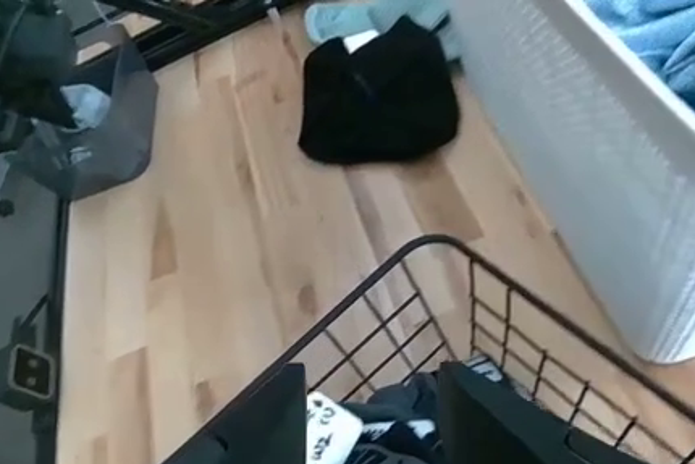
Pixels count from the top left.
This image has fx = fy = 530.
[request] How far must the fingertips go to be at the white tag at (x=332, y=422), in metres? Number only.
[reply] 0.173
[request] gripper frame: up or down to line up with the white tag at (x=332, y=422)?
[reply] down
